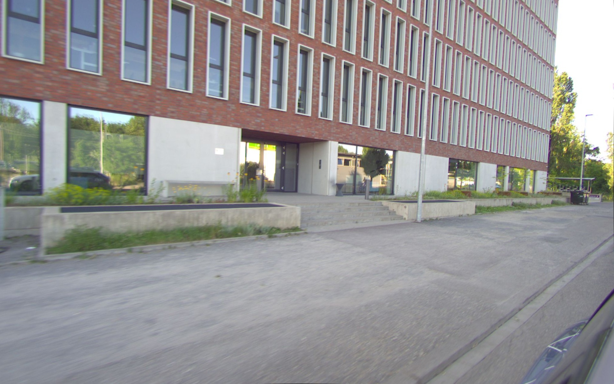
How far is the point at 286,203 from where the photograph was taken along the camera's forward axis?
1014 cm

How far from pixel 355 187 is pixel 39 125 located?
15672 mm

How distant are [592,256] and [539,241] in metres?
1.33

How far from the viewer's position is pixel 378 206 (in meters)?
12.4

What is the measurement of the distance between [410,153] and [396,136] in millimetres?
1662

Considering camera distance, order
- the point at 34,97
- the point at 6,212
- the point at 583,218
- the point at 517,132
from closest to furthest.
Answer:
the point at 6,212
the point at 34,97
the point at 583,218
the point at 517,132

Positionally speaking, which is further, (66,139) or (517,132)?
(517,132)

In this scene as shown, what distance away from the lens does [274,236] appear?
7631mm

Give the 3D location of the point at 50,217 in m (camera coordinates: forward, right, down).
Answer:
(5.57, -4.42, 0.49)

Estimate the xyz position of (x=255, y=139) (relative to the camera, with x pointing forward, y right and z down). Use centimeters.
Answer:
(1553, -235, -231)

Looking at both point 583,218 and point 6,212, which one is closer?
point 6,212

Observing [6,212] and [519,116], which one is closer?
[6,212]

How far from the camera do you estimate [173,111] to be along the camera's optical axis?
10.9 m

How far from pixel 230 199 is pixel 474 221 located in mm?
9126

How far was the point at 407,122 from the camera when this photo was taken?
19706 millimetres

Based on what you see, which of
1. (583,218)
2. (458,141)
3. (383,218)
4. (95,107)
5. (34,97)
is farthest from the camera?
(458,141)

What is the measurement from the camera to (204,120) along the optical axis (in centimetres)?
1157

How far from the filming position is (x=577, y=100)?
226 feet

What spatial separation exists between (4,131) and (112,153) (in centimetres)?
255

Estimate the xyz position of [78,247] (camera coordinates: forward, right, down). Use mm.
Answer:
(5353, -3782, 962)

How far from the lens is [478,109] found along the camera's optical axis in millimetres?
24335

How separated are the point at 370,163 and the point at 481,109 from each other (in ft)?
33.9

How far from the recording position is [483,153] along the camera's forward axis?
25284 millimetres
